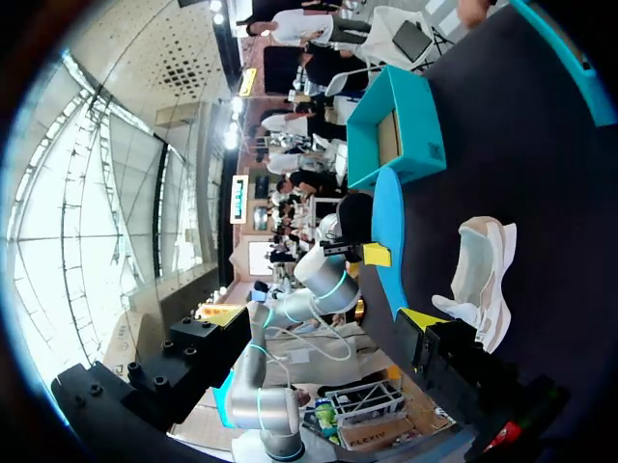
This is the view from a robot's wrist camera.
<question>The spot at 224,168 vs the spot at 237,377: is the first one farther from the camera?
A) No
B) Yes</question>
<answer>B</answer>
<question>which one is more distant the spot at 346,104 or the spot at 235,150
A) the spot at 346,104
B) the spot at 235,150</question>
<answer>B</answer>
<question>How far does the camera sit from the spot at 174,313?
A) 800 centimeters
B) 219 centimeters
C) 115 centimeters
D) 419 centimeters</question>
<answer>D</answer>
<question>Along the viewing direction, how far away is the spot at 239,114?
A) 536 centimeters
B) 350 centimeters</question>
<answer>A</answer>
